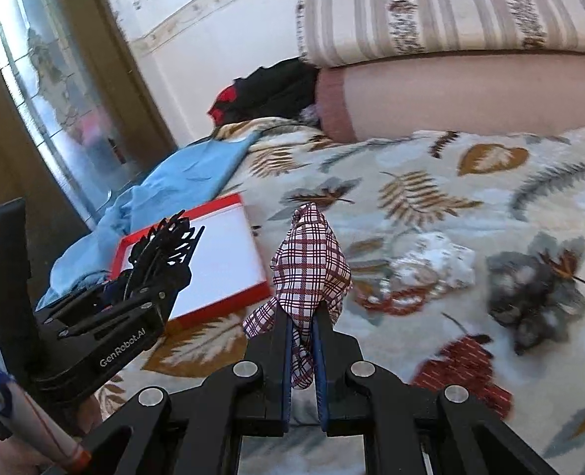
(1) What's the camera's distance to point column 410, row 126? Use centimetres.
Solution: It's about 61.9 centimetres away.
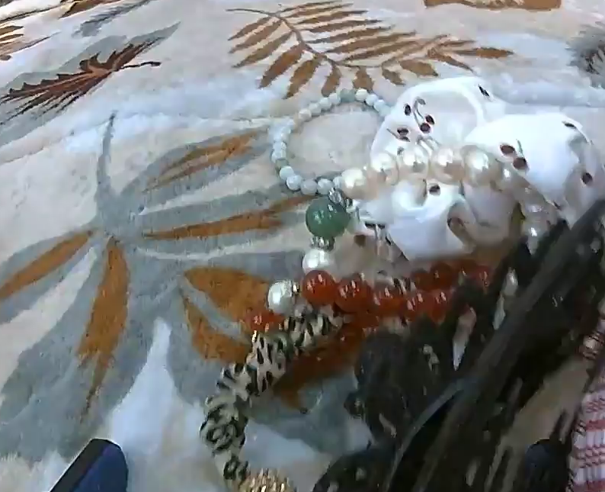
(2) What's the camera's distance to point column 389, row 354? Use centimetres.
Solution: It's about 9.1 centimetres away.
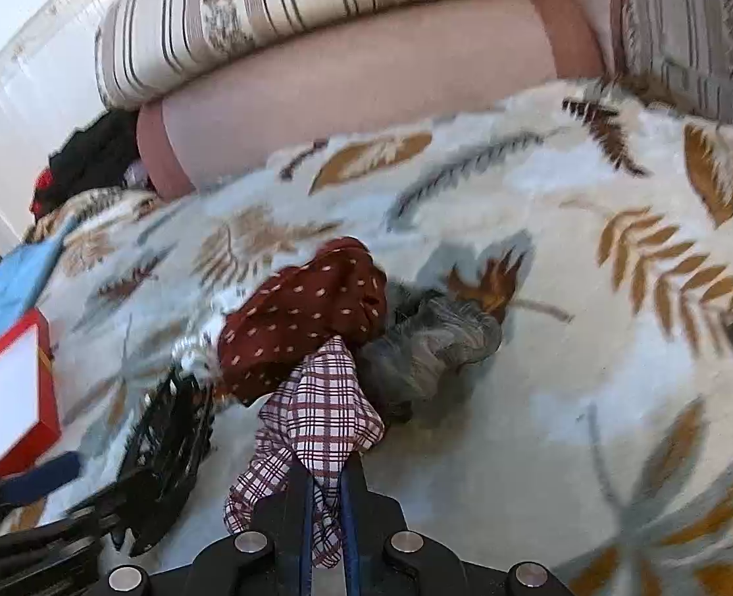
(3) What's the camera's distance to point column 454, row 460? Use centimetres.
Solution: It's about 17.5 centimetres away.
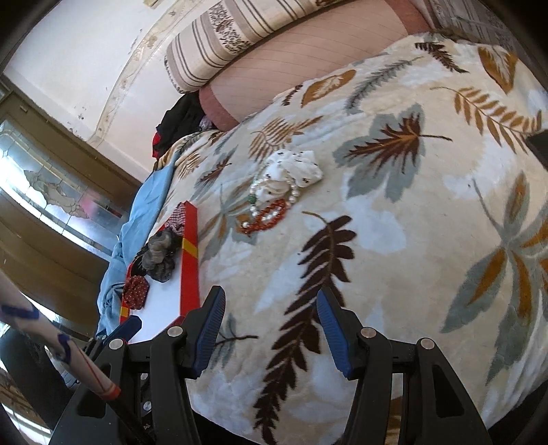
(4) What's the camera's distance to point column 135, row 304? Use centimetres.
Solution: It's about 33.3 centimetres away.
